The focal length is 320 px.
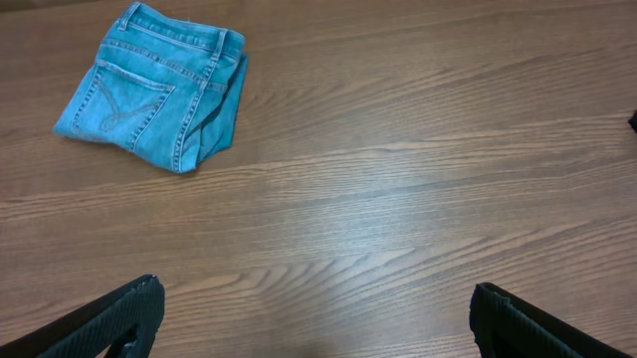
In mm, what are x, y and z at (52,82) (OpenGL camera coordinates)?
(-466, 171, -558)

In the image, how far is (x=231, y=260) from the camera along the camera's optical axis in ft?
1.53

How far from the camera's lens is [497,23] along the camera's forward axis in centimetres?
57.0

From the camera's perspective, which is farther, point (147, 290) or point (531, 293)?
point (531, 293)

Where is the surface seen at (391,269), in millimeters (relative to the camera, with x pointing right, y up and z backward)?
(102, -127, -457)

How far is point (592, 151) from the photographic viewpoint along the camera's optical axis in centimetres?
49.8

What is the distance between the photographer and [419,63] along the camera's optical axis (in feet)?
1.81

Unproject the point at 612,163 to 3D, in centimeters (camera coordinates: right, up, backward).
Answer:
(45.1, 2.5, -49.2)

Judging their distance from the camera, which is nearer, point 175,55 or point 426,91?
point 175,55

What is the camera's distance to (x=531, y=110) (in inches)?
20.49

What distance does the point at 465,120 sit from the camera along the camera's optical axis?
518 millimetres

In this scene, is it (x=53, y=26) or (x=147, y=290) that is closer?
(x=147, y=290)

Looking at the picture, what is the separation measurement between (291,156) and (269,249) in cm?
14.5

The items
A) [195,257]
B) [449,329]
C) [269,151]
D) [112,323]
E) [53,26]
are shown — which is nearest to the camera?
[112,323]

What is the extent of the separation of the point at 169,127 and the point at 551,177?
57.4 centimetres

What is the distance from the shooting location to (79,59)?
57.1cm

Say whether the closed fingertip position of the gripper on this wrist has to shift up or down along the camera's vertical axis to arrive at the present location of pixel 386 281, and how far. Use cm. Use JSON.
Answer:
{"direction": "down", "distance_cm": 10.9}

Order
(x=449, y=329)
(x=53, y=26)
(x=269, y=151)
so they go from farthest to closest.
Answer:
(x=53, y=26)
(x=269, y=151)
(x=449, y=329)

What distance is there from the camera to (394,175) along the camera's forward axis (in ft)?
1.62

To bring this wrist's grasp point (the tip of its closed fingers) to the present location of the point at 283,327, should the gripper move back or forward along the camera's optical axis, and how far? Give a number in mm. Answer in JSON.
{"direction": "forward", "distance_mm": 344}

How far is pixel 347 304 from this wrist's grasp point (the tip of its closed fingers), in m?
0.38

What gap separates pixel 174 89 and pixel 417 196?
395 mm

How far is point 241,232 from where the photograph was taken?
47.6 centimetres

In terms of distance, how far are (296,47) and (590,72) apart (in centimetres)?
50.0

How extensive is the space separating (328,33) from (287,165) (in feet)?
0.84

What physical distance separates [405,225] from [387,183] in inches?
2.66

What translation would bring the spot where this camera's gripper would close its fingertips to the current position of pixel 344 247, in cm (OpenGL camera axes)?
(3.8, -6.3, -37.2)
